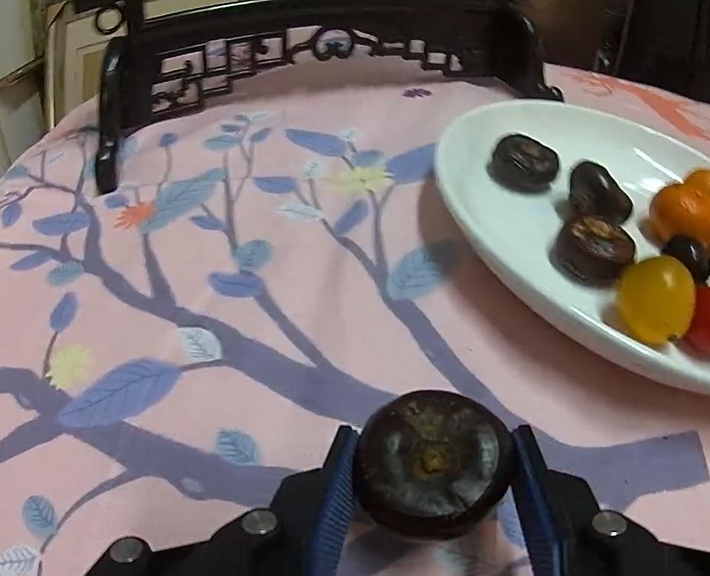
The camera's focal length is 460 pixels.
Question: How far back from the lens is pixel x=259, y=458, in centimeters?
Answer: Approximately 14.5 cm

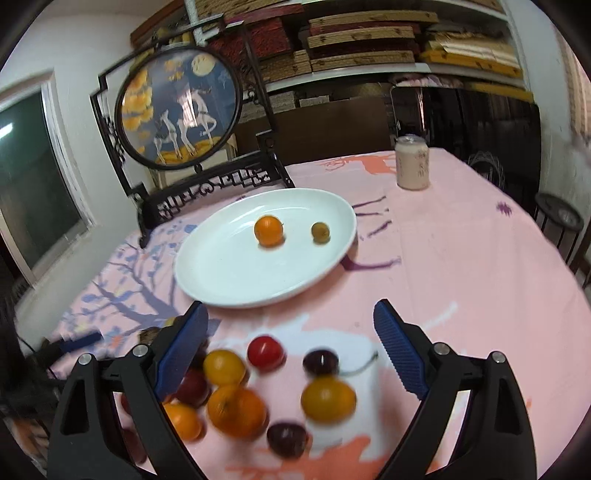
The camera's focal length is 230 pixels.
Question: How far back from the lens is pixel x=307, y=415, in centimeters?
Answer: Approximately 12.2 cm

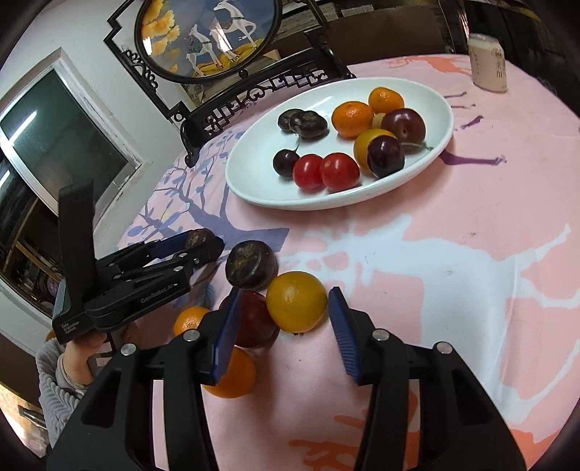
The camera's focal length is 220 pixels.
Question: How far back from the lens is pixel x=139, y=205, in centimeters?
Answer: Approximately 108.8 cm

